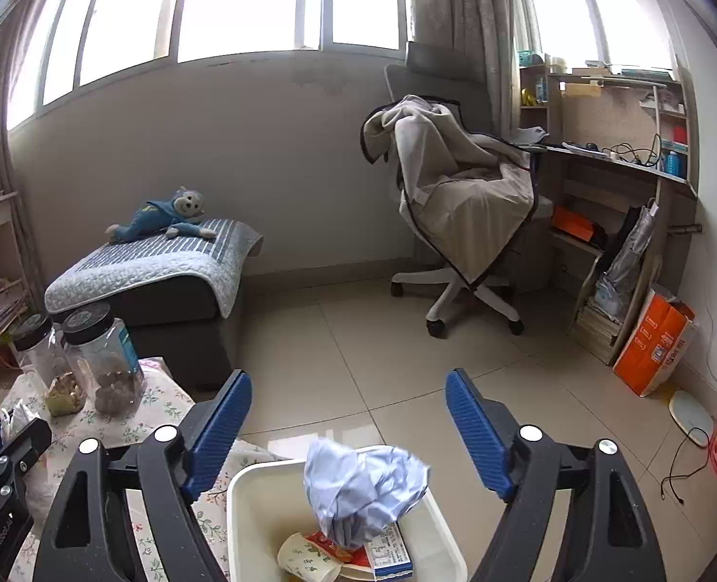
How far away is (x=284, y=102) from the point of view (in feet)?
3.185

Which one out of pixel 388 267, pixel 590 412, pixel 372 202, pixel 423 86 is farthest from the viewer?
pixel 388 267

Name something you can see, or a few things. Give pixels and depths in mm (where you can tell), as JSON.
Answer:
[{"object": "crumpled paper ball", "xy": [363, 494]}, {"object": "white bin", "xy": [254, 527], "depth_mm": 266}]

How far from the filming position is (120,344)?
0.324 metres

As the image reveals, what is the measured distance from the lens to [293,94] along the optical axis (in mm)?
968

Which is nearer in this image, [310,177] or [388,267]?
[310,177]

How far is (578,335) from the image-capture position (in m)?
0.918

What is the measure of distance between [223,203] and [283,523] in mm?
1093

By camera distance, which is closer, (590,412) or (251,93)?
(590,412)

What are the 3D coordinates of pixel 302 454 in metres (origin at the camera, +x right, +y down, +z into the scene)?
(-0.122, 0.361, 0.578)

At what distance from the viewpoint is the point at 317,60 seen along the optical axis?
0.931 m

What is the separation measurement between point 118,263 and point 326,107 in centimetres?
94.1

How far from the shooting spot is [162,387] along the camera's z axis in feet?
1.286

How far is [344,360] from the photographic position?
0.879 metres

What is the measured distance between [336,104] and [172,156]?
0.680 metres

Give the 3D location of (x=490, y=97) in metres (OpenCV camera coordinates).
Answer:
(0.597, -0.873, 1.036)

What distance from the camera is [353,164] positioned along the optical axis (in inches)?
46.04

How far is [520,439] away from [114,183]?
137.5cm
